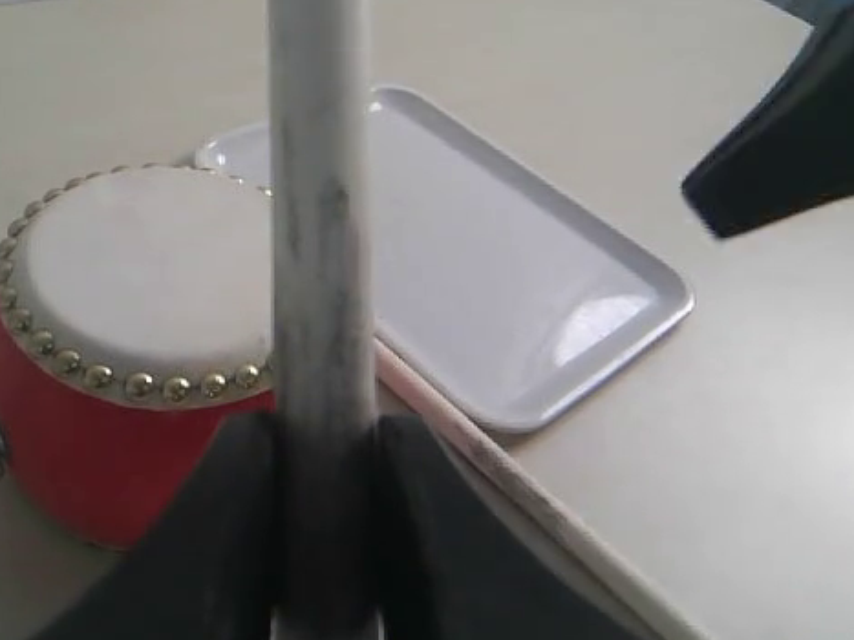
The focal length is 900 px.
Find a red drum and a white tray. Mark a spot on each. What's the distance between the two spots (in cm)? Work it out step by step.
Red drum: pixel (123, 337), depth ≈ 28.6 cm
White tray: pixel (516, 300), depth ≈ 49.6 cm
Difference in the image plane ≈ 17.2 cm
Depth difference = 49.6 - 28.6 = 21.0 cm
Distance = sqrt(difference in the image plane^2 + depth difference^2) = sqrt(17.2^2 + 21.0^2) = 27.1 cm
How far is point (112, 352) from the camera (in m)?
0.282
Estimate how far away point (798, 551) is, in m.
0.401
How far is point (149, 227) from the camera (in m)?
0.330
